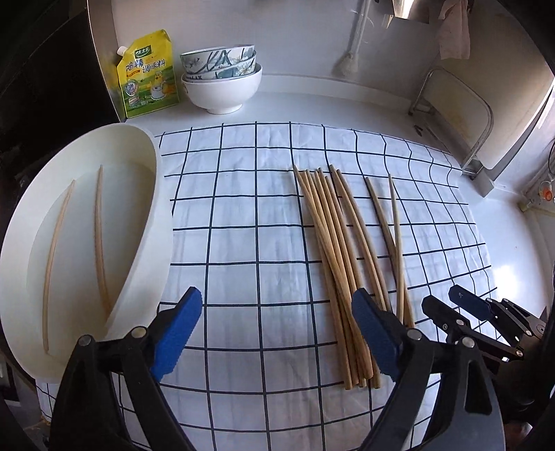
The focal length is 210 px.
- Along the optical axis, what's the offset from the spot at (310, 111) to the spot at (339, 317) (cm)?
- About -16.9 centimetres.
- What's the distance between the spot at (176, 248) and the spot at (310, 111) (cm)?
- About 32.3 centimetres.
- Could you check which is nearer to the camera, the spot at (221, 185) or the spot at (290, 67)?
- The spot at (221, 185).
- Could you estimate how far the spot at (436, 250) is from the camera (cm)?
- About 21.4 centimetres.
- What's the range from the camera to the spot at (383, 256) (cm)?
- About 20.6 centimetres.
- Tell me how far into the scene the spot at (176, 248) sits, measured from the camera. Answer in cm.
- About 19.5 centimetres.
